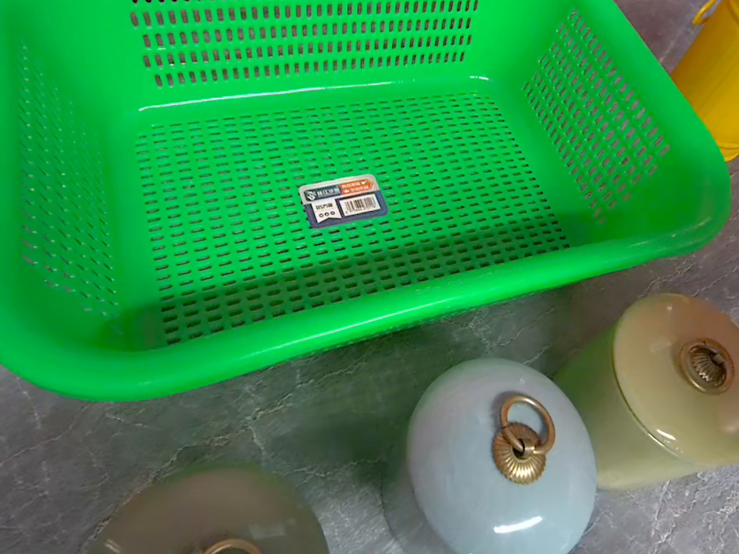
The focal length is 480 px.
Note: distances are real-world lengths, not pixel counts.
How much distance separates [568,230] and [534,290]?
0.164 metres

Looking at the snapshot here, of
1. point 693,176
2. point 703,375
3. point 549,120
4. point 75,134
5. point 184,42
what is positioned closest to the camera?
point 703,375

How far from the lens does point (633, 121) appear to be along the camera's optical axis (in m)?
0.309

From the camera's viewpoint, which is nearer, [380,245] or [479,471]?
[479,471]

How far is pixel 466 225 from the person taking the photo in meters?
0.342

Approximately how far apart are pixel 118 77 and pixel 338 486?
277 mm

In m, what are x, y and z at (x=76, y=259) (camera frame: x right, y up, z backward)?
(-0.138, 0.006, -0.246)

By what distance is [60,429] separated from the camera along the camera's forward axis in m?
0.254

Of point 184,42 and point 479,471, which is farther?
point 184,42

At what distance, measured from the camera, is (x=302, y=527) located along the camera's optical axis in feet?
0.535

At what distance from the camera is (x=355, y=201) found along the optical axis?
34.1cm

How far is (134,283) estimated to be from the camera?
0.290 m

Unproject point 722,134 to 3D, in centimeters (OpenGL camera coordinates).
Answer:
(30.6, 11.5, -39.5)

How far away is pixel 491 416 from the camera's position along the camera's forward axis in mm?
182

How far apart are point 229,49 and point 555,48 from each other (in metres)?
0.237

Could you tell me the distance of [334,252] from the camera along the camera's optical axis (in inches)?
12.63

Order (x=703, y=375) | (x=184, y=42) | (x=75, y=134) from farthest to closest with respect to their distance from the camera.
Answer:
1. (x=184, y=42)
2. (x=75, y=134)
3. (x=703, y=375)

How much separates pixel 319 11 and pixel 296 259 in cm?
16.7

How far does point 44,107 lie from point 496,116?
12.11 inches

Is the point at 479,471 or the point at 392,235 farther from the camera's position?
the point at 392,235

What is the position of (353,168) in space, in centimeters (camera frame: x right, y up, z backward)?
(-1.0, 7.2, -35.6)

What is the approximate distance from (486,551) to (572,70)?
320 mm

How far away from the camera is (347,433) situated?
267mm
